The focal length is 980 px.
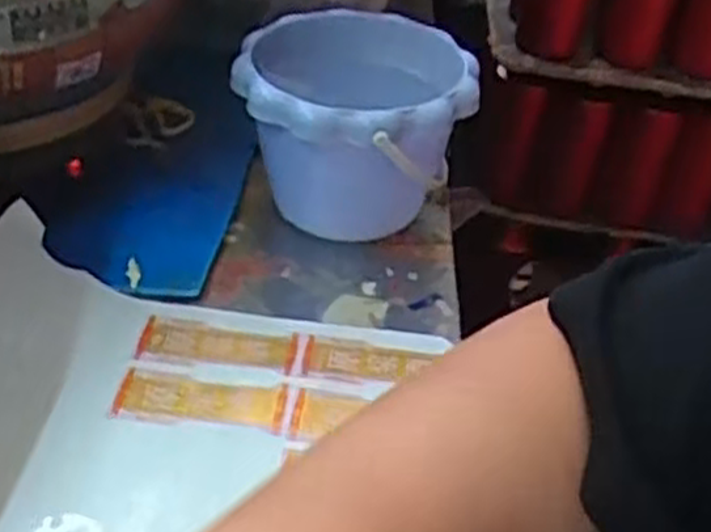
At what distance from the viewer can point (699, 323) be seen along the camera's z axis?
30.3 cm

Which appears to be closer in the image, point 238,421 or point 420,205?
point 238,421

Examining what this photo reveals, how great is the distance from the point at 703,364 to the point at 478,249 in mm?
1018

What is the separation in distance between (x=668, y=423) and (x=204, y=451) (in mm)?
263

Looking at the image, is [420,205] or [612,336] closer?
[612,336]

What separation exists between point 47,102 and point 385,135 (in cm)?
19.0

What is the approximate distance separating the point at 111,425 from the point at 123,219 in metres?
0.167

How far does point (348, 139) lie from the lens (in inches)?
22.17

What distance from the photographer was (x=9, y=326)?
51.4cm

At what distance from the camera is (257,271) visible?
615mm

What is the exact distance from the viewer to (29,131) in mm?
553

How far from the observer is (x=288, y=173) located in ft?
2.042

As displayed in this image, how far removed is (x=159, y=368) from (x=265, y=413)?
0.067 meters

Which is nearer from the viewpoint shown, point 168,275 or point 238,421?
point 238,421

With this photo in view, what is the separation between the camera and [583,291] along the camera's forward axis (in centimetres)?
34.4

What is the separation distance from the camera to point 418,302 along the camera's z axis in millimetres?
612

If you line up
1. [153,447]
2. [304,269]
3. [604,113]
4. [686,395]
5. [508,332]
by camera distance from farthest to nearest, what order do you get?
[604,113] > [304,269] > [153,447] > [508,332] > [686,395]

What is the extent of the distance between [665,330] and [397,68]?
37.5 centimetres

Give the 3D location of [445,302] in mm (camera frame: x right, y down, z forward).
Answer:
(57, 23, 614)

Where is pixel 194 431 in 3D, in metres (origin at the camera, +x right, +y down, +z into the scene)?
(-0.083, 0.086, 0.506)

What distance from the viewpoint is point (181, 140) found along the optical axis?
717 millimetres

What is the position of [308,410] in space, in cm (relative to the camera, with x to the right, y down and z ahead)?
(-2.5, 7.8, 52.5)

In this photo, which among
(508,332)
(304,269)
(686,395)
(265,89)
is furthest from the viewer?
(304,269)
